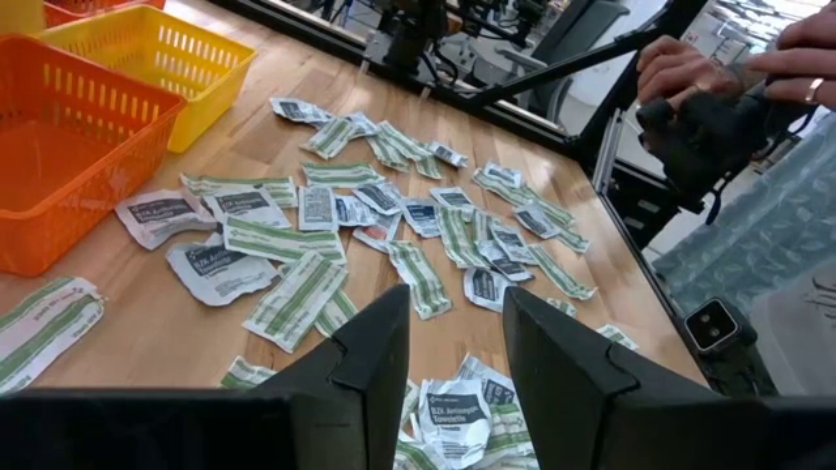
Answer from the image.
The green-striped adhesive bandage packet @ [282, 317] is roughly three centimetres across.
Measured in 3D, the distance from the orange basket @ [85, 118] to the green-striped adhesive bandage packet @ [282, 317] is twenty-two centimetres.
Of the green-striped adhesive bandage packet @ [282, 317] and the orange basket @ [85, 118], the one sitting further away is the orange basket.
